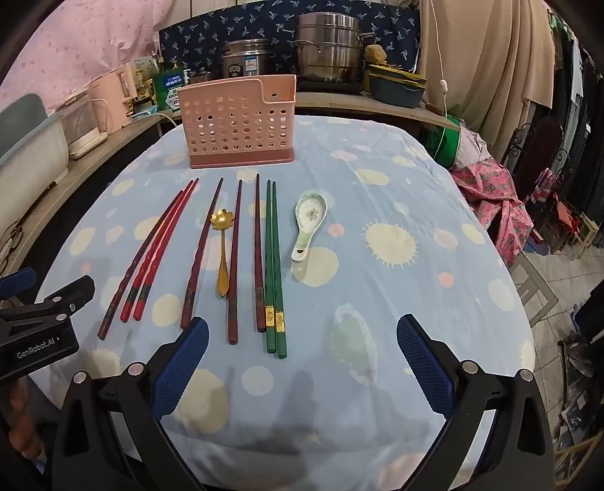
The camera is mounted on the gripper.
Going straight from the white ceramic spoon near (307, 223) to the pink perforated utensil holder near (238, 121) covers 19.9 cm.
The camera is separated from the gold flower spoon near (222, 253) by 23.5 cm.
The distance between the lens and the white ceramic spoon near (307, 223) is 26.8 cm.
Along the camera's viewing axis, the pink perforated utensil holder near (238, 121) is 30.4 cm out.
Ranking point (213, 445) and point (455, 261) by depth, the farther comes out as point (455, 261).
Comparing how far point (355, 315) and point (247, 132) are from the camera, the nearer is point (355, 315).
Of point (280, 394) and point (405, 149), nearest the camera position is point (280, 394).
